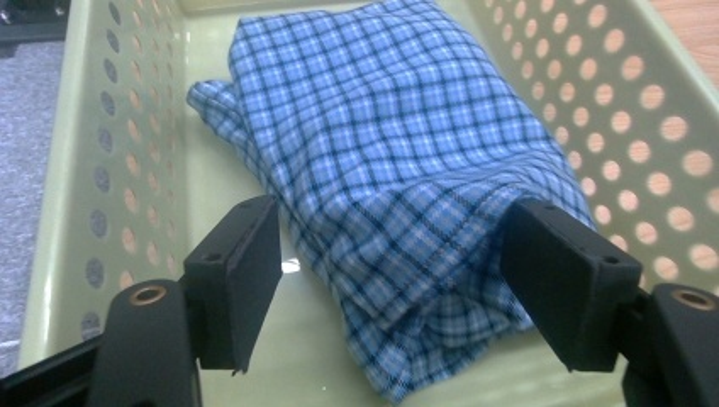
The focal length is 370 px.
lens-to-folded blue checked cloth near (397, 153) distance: 0.15 metres
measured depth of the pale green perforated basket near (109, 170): 0.12 metres
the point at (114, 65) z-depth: 0.14 metres
